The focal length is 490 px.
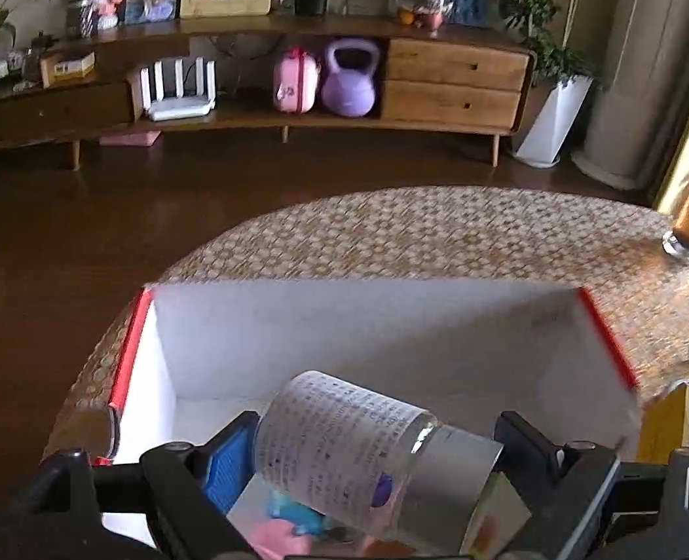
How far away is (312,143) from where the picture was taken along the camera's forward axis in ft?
5.859

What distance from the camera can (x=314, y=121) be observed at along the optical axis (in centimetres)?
158.6

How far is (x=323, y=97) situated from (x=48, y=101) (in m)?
0.960

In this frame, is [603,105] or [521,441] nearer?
[521,441]

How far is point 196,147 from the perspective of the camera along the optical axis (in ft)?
5.700

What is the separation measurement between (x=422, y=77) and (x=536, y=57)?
42.4cm

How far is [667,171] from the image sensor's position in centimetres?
151.5

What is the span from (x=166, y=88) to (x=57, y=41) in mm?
463

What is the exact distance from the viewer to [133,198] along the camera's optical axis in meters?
1.473

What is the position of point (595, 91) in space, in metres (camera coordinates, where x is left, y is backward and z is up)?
(-1.000, -1.702, 0.782)

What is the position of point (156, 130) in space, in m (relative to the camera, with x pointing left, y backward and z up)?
(0.647, -1.538, 0.513)

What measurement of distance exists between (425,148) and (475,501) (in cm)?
182.2

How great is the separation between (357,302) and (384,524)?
182 mm

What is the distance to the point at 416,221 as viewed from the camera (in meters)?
0.537

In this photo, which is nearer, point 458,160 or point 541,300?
point 541,300

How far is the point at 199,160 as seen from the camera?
166.7cm

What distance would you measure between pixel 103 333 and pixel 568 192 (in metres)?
1.611

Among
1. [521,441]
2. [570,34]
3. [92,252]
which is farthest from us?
[570,34]

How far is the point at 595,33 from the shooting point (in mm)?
1565

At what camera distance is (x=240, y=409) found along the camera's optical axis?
1.083 feet

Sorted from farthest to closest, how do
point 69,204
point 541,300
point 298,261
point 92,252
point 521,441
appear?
point 69,204 > point 92,252 > point 298,261 > point 541,300 > point 521,441

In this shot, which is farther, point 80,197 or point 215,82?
point 215,82

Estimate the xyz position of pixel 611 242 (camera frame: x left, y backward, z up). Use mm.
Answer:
(-329, -543, 49)
